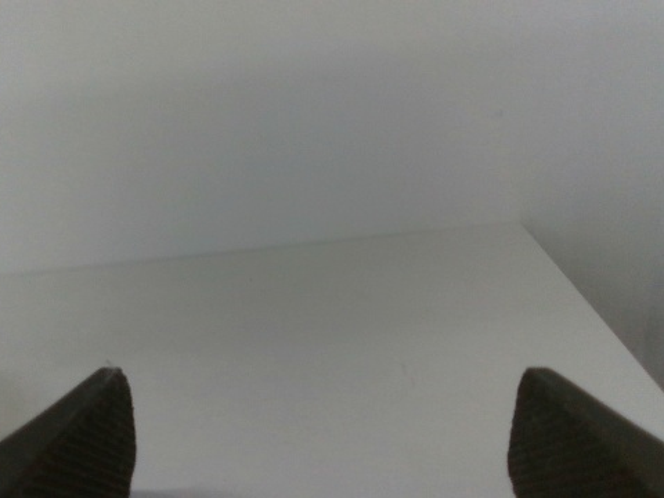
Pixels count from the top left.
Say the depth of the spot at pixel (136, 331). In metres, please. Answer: 0.518 m
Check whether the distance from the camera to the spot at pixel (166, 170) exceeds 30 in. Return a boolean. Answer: False
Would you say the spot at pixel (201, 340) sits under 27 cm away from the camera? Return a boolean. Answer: False
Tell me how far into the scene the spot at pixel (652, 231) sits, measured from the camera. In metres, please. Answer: 0.678 m
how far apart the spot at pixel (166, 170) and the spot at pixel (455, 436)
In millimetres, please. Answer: 378 mm
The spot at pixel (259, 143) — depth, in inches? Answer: 23.8 in
